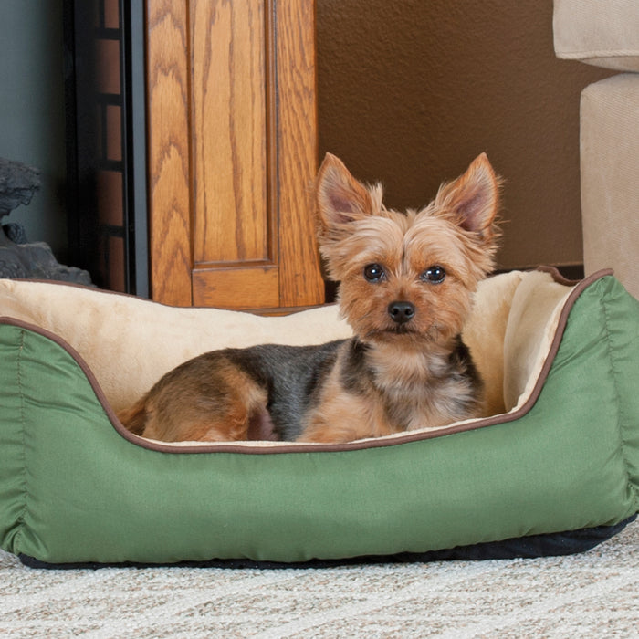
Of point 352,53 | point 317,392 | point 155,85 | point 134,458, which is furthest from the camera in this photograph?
point 352,53

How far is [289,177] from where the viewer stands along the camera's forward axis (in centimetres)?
591

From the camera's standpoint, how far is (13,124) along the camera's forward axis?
634cm

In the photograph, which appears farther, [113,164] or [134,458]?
[113,164]

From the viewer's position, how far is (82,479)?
3.02 metres

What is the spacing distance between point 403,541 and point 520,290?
5.80ft

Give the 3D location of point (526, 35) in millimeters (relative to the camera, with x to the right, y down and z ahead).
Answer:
(955, -1313, 8923)

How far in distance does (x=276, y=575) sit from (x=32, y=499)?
41cm

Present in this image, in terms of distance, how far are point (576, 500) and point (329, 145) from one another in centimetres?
568

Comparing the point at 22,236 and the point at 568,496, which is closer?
the point at 568,496

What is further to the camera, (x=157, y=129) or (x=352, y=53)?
(x=352, y=53)

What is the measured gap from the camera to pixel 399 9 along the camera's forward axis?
8629 mm

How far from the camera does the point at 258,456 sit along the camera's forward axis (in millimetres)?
3021

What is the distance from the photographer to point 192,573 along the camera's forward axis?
3.07 meters

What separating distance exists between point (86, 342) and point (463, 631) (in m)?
2.22

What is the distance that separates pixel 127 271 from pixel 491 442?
9.32ft

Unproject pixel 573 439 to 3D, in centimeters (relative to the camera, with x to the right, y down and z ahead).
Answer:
(41, 19, 312)

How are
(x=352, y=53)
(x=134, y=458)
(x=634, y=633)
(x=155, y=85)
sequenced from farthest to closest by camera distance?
1. (x=352, y=53)
2. (x=155, y=85)
3. (x=134, y=458)
4. (x=634, y=633)

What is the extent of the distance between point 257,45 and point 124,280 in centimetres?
81

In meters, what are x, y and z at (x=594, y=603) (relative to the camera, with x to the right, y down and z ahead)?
(0.40, 0.41, 2.78)

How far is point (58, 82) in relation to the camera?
6.40m

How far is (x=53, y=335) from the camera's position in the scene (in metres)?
3.18

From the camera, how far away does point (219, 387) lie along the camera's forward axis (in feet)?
13.5
